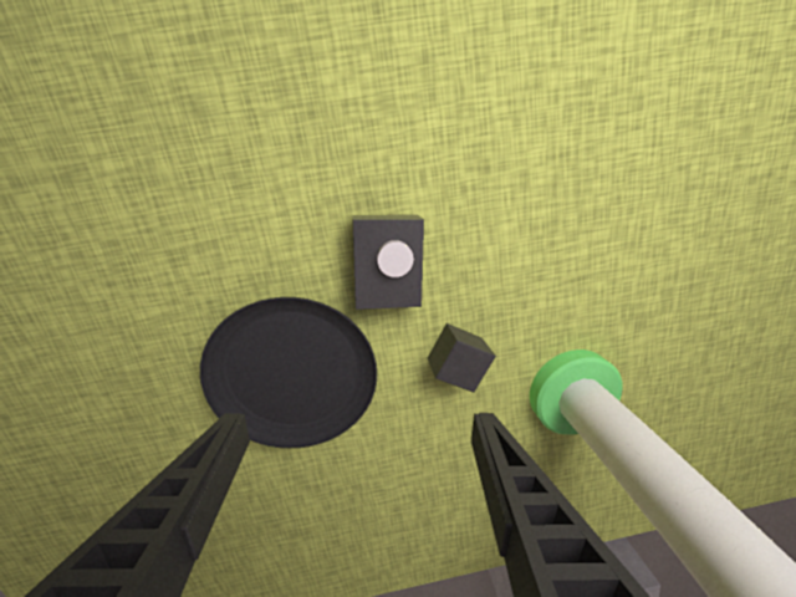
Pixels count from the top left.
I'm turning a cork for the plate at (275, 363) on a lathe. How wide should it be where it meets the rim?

14.8 centimeters.

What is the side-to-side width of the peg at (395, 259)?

2.7 centimeters.

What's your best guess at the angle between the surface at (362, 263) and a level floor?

0°.

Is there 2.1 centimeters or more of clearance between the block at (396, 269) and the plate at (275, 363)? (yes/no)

No.

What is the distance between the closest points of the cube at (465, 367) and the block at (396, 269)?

3.9 centimeters.

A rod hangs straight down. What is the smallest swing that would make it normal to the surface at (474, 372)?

0°.

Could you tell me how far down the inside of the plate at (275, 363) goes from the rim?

1.2 centimeters.

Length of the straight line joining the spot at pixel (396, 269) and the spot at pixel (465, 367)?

10.6 centimeters.

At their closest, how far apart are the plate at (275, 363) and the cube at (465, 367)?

4.8 centimeters.

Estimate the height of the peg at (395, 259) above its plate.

0.7 centimeters.

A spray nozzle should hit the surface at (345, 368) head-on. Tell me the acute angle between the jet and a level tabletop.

90°.

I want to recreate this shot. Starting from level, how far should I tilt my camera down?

69°.

